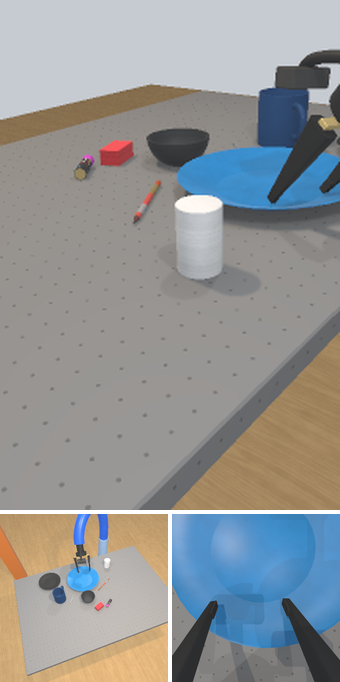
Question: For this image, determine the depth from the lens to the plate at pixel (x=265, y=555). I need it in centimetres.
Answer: 12.5 cm

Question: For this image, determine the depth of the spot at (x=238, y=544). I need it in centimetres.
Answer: 12.4 cm

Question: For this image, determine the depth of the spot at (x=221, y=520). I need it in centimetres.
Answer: 12.1 cm

